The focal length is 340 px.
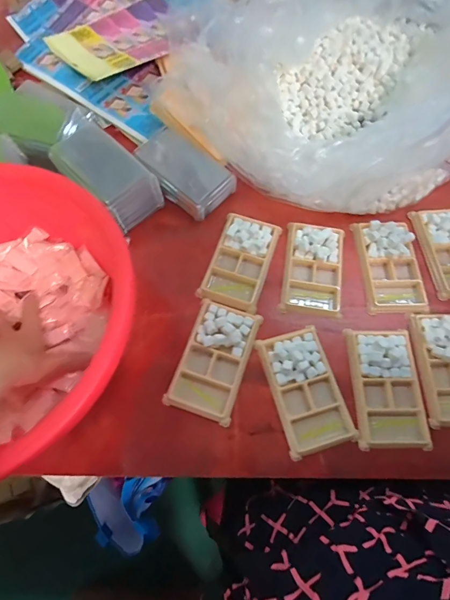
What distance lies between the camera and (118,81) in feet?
1.914

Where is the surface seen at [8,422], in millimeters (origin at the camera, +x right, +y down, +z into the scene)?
(-225, 127, 351)

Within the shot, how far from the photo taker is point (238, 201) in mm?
505

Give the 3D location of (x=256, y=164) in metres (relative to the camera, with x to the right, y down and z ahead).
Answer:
(0.043, -0.182, 0.451)

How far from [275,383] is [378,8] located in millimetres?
681

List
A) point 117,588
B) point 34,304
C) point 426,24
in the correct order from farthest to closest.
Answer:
point 117,588 → point 426,24 → point 34,304

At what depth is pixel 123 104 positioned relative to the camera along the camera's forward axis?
565 millimetres

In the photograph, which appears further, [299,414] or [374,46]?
[374,46]

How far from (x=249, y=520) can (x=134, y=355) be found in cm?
25.0

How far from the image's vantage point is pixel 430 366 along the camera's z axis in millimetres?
404

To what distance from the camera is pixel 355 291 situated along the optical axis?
445 millimetres

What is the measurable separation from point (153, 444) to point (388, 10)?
79.2cm

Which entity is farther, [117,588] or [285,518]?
[117,588]

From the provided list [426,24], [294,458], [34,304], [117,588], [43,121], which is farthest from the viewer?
[117,588]

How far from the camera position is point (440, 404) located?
1.283 ft

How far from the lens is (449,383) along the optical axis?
40.6 cm

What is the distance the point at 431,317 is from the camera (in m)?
0.421

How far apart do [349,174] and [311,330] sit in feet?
0.765

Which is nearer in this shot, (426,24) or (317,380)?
(317,380)

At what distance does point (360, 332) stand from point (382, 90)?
0.450 m

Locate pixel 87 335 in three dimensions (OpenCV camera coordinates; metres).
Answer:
(-0.161, 0.041, 0.395)

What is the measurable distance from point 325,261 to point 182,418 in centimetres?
27.3

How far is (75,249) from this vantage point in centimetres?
43.1
